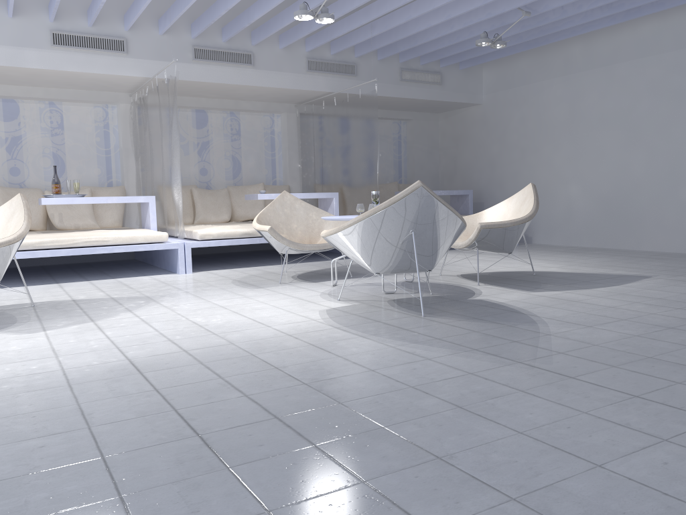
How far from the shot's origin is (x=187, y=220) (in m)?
7.45

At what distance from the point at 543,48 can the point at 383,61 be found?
2079 millimetres

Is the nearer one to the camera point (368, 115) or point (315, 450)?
point (315, 450)

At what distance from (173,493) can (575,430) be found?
1.09m

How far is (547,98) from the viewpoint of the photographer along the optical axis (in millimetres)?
7714

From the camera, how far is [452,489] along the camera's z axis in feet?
4.45

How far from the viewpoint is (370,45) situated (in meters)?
7.24

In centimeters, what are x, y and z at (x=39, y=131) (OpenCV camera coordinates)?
(-350, -145, 687)

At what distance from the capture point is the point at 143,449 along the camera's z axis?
162 cm

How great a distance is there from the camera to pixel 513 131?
8250 mm

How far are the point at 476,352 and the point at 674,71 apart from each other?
209 inches

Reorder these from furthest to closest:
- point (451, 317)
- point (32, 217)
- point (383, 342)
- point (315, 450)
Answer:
point (32, 217), point (451, 317), point (383, 342), point (315, 450)

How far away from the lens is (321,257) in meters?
6.93

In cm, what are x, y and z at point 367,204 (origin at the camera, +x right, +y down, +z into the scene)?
(28, -62, 690)

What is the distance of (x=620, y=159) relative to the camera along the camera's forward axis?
6897 millimetres

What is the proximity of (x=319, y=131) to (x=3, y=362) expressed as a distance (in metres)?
5.68

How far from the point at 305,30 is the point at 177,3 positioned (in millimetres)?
1402

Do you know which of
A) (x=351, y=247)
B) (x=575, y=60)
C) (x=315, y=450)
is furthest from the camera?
(x=575, y=60)

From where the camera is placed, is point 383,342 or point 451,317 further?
point 451,317

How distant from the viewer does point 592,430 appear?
5.47 feet

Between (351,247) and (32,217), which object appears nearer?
(351,247)

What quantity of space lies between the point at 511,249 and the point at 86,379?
10.8 ft

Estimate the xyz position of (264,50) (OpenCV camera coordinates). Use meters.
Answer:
(-0.92, -2.41, 6.93)
